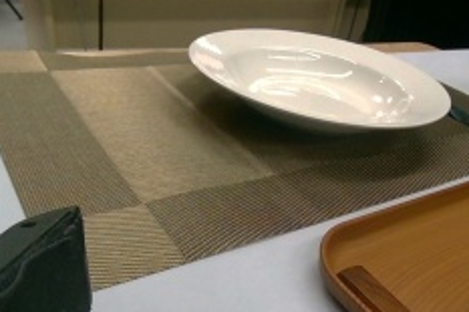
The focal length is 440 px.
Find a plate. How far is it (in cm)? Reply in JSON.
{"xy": [321, 81], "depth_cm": 41.2}
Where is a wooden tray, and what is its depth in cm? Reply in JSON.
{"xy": [417, 260], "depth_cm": 22.5}
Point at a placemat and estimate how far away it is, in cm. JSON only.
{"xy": [129, 141], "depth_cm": 28.7}
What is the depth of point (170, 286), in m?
0.190
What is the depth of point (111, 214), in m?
0.223
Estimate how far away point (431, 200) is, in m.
0.261
